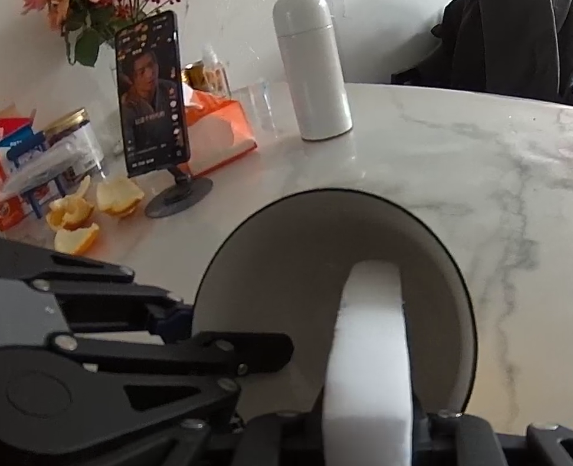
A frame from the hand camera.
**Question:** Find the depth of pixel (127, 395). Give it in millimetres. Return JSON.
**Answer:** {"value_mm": 111}

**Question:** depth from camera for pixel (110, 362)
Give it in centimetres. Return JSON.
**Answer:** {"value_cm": 12.3}

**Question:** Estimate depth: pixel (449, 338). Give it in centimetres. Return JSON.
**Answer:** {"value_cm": 12.6}

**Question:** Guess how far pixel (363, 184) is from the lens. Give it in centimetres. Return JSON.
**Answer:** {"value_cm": 39.8}

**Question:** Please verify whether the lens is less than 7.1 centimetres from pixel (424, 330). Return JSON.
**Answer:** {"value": false}

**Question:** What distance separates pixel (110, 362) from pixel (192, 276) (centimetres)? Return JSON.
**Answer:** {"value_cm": 22.6}

